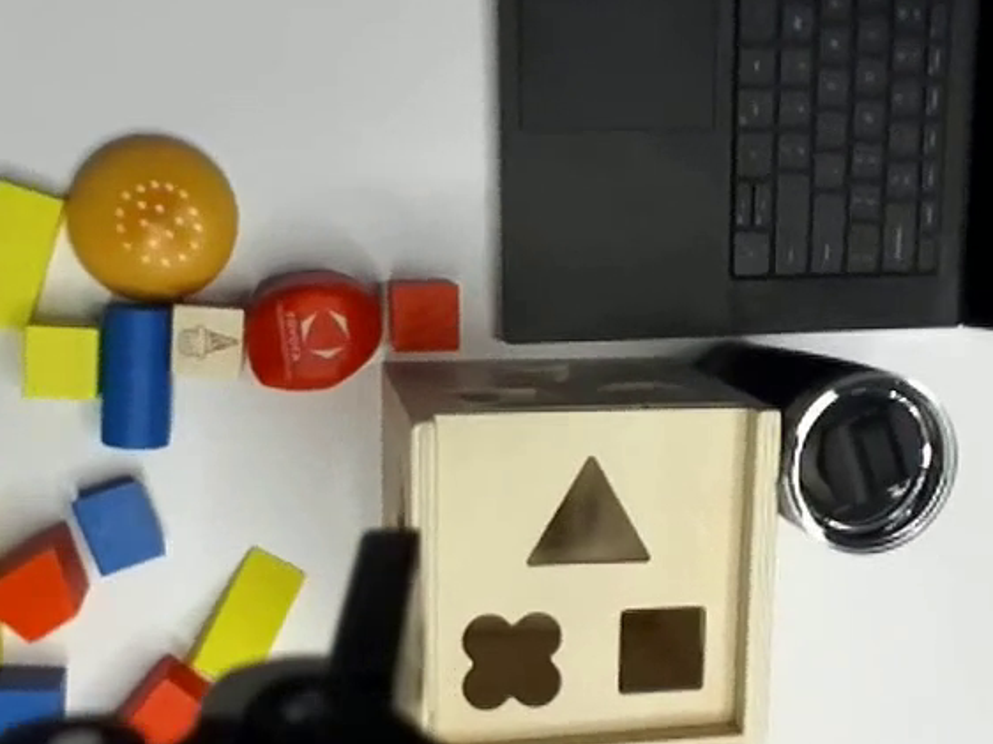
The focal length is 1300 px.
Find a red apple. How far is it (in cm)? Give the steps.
Pixel: (313, 329)
Endpoints: (244, 331), (382, 331)
Apparent size = 382 − 244 = 138 px
Actual size ≈ 5.7 cm
Depth = focal length × actual size ÷ apparent size = 1300 × 5.7 ÷ 138 = 53.7 cm
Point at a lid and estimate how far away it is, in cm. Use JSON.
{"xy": [592, 589], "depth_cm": 49.0}
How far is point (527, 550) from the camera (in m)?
0.482
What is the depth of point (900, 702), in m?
0.682
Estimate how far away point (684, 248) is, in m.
0.596
